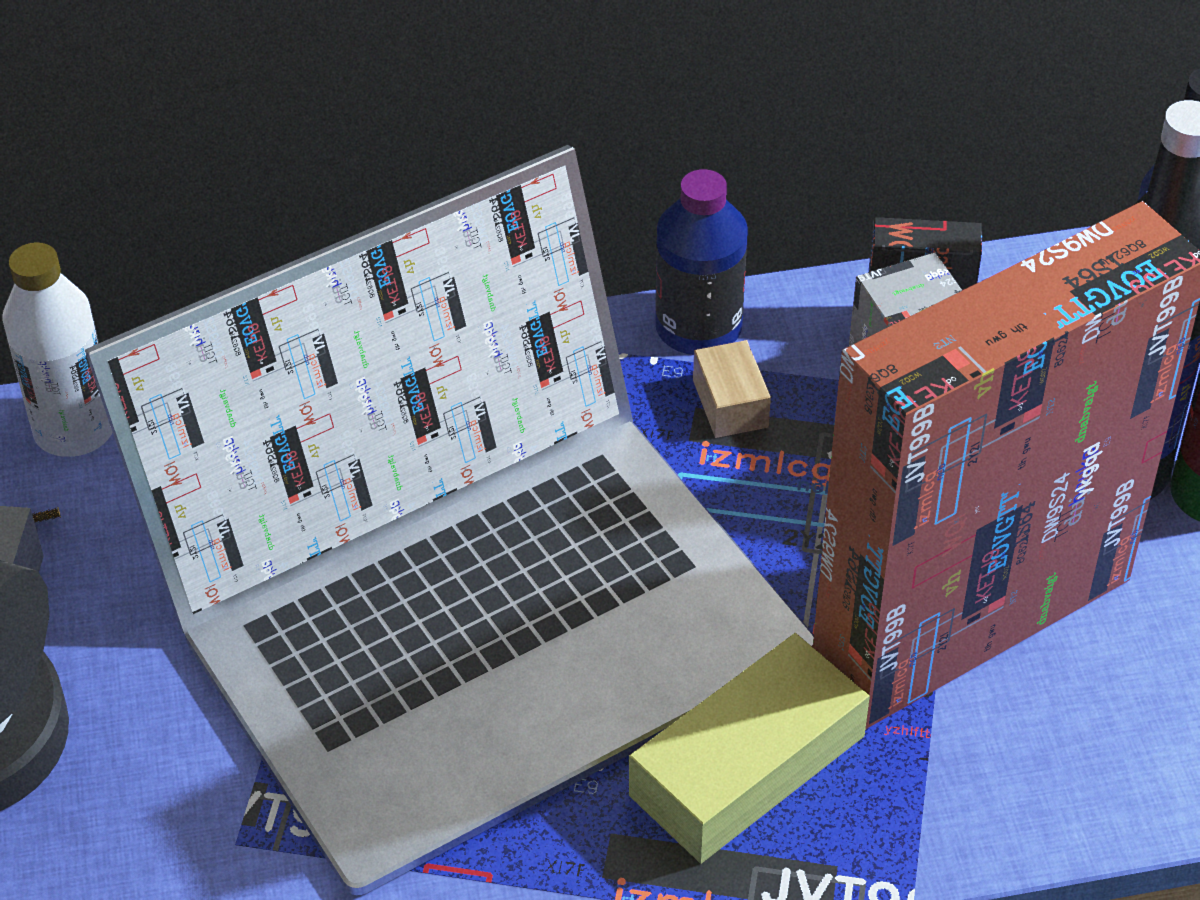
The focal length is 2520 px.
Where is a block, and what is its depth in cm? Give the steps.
Pixel: (731, 388)
Edges: (715, 346), (747, 430)
Size in pixels = √((747 − 715)² + (430 − 346)²) = 90 px
Real size ≈ 6.1 cm
Depth = focal length × real size ÷ size in pixels = 2520 × 6.1 ÷ 90 = 170.8 cm
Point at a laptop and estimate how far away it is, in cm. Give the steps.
Pixel: (428, 522)
Edges: (310, 254), (571, 784)
Size in pixels = √((571 − 310)² + (784 − 254)²) = 591 px
Real size ≈ 35.2 cm
Depth = focal length × real size ÷ size in pixels = 2520 × 35.2 ÷ 591 = 150.1 cm
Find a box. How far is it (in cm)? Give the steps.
Pixel: (747, 746)
Edges: (653, 818), (841, 672)
Size in pixels = √((841 − 653)² + (818 − 672)²) = 238 px
Real size ≈ 14.2 cm
Depth = focal length × real size ÷ size in pixels = 2520 × 14.2 ÷ 238 = 150.4 cm
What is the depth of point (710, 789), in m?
1.447
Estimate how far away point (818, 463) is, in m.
1.666
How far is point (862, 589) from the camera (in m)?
1.444
